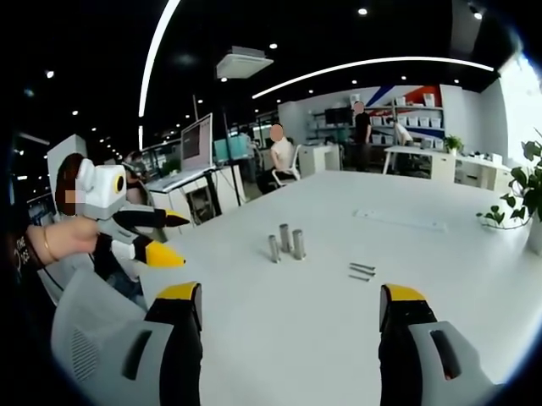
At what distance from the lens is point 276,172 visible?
2.566 m

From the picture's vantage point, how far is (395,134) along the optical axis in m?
4.034

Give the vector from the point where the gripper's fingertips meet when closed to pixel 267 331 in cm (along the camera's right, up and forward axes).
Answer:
(-2.6, -11.9, 8.9)

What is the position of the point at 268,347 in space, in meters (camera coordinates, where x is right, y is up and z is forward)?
(-0.019, -0.190, 0.188)

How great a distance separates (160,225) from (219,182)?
2023 mm

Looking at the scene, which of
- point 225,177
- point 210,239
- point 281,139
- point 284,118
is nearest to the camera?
point 210,239

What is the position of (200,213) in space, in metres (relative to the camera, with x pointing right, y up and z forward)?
(-1.271, -0.104, 2.594)

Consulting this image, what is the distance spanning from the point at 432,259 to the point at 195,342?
418mm

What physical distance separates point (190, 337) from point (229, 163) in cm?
203.4

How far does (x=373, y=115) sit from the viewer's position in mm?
4583

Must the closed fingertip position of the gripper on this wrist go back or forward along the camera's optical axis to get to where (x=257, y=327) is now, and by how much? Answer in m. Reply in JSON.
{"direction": "forward", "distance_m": 0.097}

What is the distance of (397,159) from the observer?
3264 mm

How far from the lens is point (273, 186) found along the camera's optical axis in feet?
8.663

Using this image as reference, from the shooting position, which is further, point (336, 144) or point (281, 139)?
point (336, 144)

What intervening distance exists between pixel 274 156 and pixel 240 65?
1876 mm

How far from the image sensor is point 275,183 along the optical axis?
101.84 inches

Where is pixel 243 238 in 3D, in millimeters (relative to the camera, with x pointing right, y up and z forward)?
(-108, -87, 490)

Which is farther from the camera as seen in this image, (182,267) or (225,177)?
(225,177)

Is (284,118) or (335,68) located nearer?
(335,68)

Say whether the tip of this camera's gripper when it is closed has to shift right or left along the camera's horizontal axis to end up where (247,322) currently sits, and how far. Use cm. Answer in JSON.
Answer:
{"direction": "left", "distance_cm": 5.7}

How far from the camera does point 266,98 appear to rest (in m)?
5.557

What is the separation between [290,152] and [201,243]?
2365mm

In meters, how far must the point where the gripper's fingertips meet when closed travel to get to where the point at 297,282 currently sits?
0.197

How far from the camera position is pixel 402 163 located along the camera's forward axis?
322.1 cm

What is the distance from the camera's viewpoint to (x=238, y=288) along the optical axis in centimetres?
30.9

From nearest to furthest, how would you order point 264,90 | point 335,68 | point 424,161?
point 424,161
point 335,68
point 264,90

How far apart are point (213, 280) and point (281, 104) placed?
21.072ft
